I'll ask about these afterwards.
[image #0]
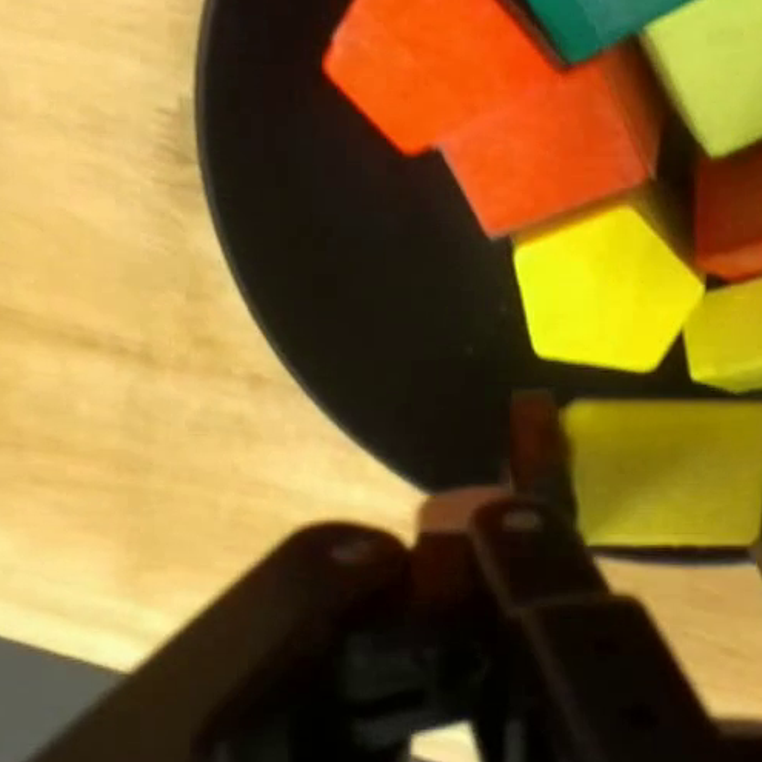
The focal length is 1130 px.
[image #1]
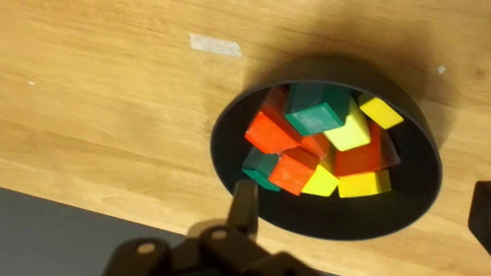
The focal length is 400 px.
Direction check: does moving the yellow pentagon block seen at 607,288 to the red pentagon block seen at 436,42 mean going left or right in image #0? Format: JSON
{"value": "left"}

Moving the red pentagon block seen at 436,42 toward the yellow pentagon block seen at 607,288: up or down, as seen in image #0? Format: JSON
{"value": "down"}

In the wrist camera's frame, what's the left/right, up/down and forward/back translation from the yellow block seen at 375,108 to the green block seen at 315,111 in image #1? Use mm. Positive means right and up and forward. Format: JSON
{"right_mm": -45, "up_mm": -4, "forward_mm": -17}

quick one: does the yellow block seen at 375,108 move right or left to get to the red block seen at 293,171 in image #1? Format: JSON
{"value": "left"}

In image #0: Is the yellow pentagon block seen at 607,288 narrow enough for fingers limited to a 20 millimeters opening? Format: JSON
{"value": false}

